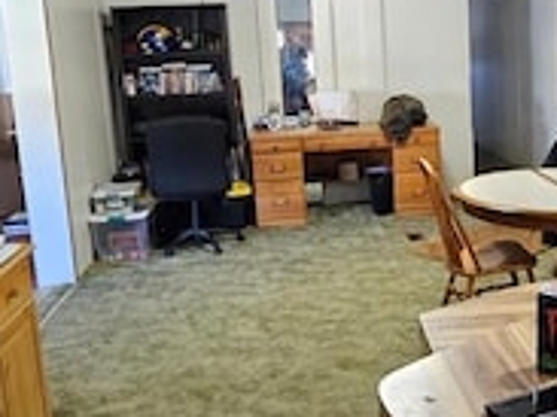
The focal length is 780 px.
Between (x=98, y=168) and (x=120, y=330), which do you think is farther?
(x=98, y=168)

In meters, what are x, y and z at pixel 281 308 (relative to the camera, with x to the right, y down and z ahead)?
(0.05, 0.53, 4.28)

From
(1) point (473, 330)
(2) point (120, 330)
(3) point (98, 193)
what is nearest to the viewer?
(1) point (473, 330)

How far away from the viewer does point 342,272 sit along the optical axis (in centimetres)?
482

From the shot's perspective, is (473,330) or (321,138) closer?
(473,330)

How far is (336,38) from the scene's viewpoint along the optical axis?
638 centimetres

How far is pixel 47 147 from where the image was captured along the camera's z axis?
197 inches

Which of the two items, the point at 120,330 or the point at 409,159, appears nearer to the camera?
the point at 120,330

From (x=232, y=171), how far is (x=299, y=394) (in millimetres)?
2838

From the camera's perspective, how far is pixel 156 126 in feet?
17.5

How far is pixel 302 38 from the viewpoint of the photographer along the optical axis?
6407 millimetres

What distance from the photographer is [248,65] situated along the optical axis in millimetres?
6442

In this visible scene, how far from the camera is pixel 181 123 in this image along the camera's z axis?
17.3 feet

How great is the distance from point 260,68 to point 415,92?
1.29m

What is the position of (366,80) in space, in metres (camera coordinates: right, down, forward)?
(0.77, -1.07, 6.46)

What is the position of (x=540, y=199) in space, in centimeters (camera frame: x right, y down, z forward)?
(112, -4, 316)

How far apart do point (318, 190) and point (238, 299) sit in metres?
2.44

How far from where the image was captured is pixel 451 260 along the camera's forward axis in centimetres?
335

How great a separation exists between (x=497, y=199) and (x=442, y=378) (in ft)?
6.60

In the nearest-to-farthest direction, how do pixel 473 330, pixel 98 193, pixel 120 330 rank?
1. pixel 473 330
2. pixel 120 330
3. pixel 98 193

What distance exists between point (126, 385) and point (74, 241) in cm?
183

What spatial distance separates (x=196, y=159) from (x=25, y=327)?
271 centimetres

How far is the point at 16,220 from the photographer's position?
5894 millimetres
